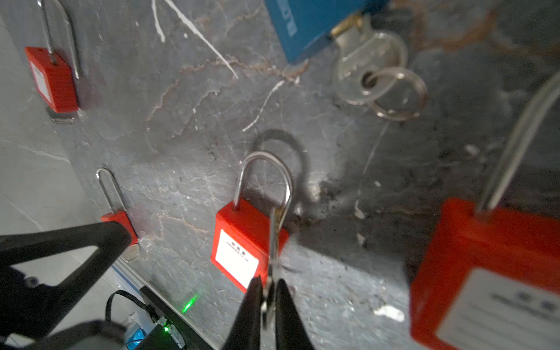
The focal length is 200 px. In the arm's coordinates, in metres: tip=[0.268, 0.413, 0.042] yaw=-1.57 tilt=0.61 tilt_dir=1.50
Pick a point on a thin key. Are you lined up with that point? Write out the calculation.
Thin key: pixel (274, 236)
Where the gripper would land if it went straight down: (291, 250)
Gap right in the picture ≈ -0.003 m
Gap up in the picture ≈ 0.020 m
Picture right, in the arm's axes = (cos(yaw), sin(yaw)) = (cos(-1.57), sin(-1.57)) = (0.001, -1.000)
Picture up, in the arm's axes = (-sin(yaw), cos(yaw)) = (1.000, 0.001)
Move = gap right × picture right + gap up × picture up = -0.003 × (0.001, -1.000) + 0.020 × (1.000, 0.001) = (0.020, 0.003) m
Goal = tip + move = (0.268, 0.413) + (0.020, 0.003) = (0.288, 0.416) m
Length of the move = √(0.020² + 0.003²) = 0.02022 m
Lined up (within 0.02 m)? 0.02022 ≥ 0.02, so no
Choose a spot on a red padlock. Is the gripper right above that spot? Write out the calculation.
Red padlock: pixel (242, 243)
Where the gripper would land if it went straight down: (291, 250)
Gap right in the picture ≈ -0.019 m
Gap up in the picture ≈ 0.011 m
Picture right, in the arm's axes = (cos(yaw), sin(yaw)) = (cos(-1.57), sin(-1.57)) = (0.001, -1.000)
Picture up, in the arm's axes = (-sin(yaw), cos(yaw)) = (1.000, 0.001)
Move = gap right × picture right + gap up × picture up = -0.019 × (0.001, -1.000) + 0.011 × (1.000, 0.001) = (0.011, 0.019) m
Goal = tip + move = (0.268, 0.413) + (0.011, 0.019) = (0.279, 0.432) m
Length of the move = √(0.011² + 0.019²) = 0.022 m
Lined up (within 0.02 m)? 0.022 ≥ 0.02, so no
